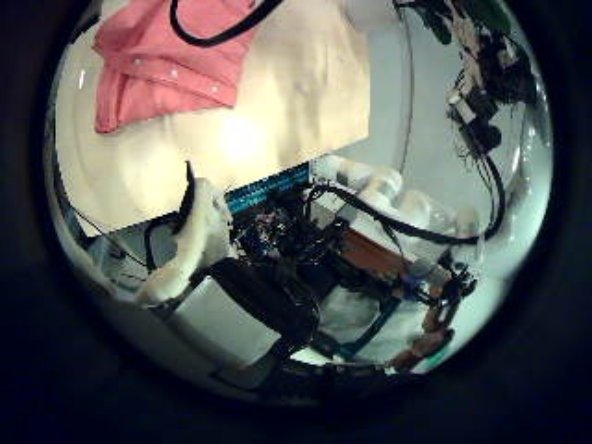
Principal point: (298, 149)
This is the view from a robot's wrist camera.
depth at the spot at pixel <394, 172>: 33.9 cm
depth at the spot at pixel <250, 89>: 29.6 cm
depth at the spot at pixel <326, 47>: 40.6 cm
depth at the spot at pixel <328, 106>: 47.3 cm
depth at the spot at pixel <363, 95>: 61.7 cm
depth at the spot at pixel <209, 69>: 19.2 cm
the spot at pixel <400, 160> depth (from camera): 101.1 cm
